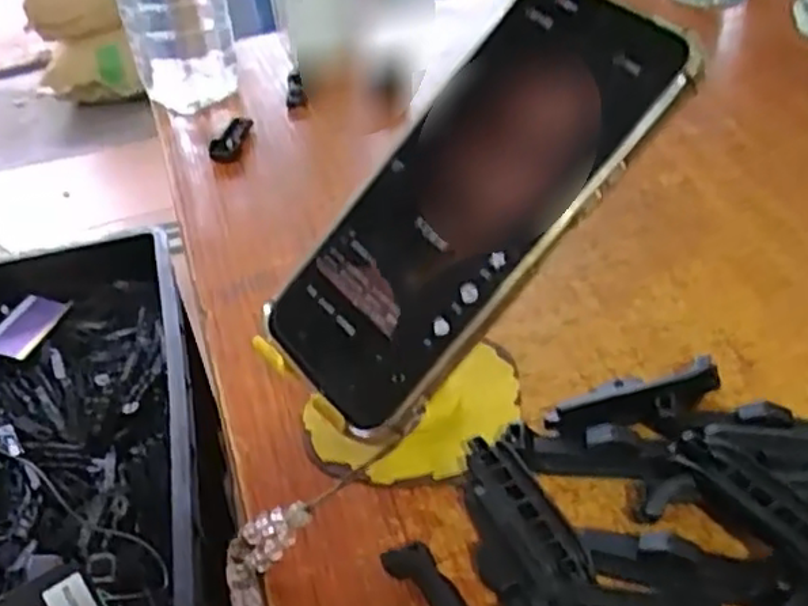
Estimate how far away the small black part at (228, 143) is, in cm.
52.0
